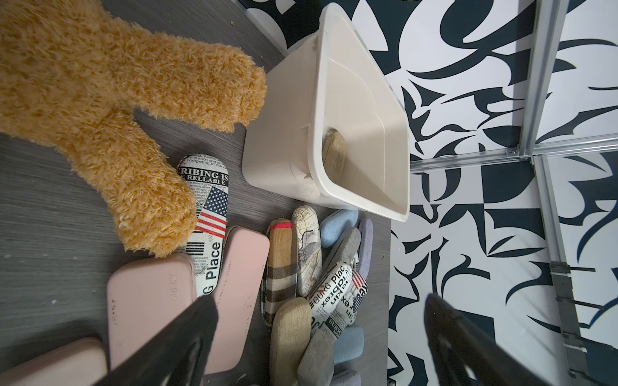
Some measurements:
How far left/right must the TCP travel to sit in line with the fuzzy plush toy? [inches]
Left: 6.5 in

In the wrist camera, up or down from the end effector centerline, how far is the fuzzy plush toy? [inches]
Up: 3.5 in

How much does the wrist need to advance for the fingertips to be even with the fuzzy plush toy? [inches]
About 4.4 in

